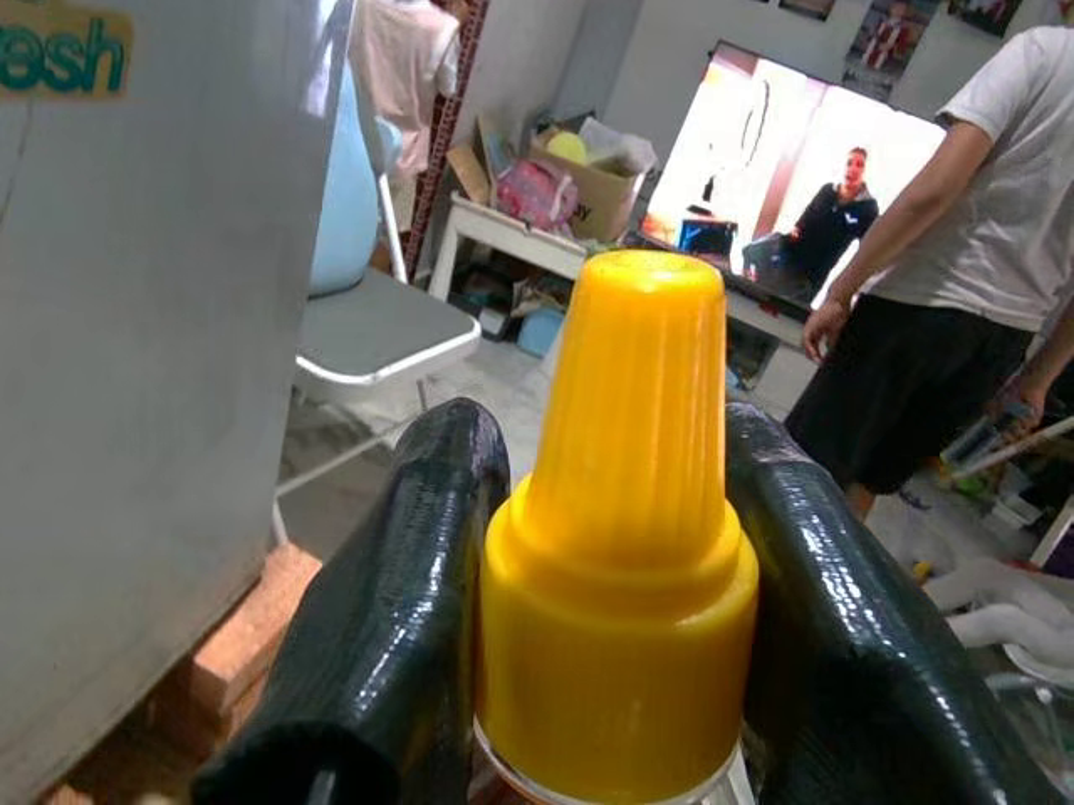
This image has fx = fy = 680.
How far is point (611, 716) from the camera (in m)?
0.065
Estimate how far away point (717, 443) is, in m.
0.065
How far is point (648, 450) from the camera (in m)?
0.061
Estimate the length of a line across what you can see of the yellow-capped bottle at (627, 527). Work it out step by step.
Physical size: about 2.6 cm
Edge pixels: (490, 522), (746, 533)
Apparent size = sqrt((746 - 490)^2 + (533 - 522)^2) = 256 px
